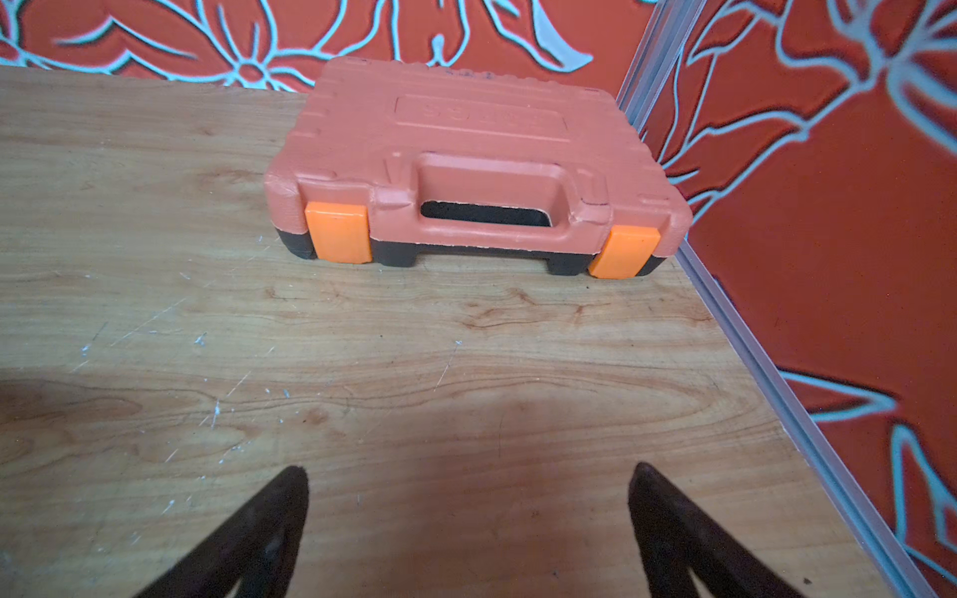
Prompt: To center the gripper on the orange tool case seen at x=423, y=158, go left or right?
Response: Confirmed: left.

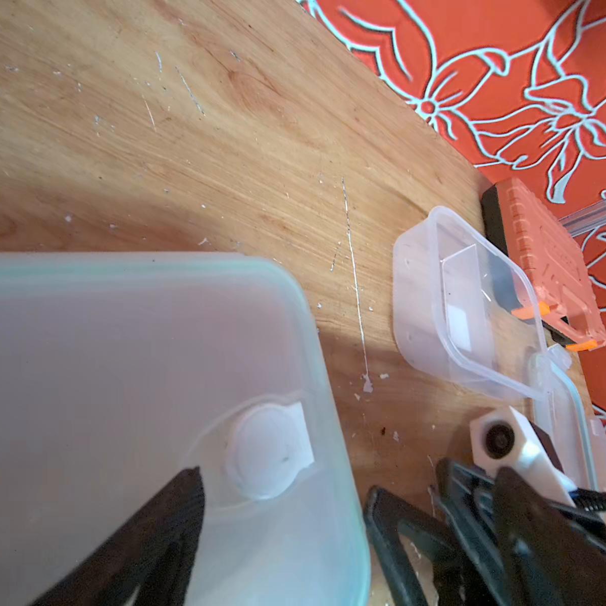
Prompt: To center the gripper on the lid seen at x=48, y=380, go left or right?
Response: Confirmed: left.

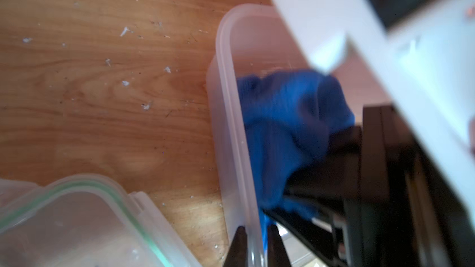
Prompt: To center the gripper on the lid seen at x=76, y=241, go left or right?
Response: Confirmed: left.

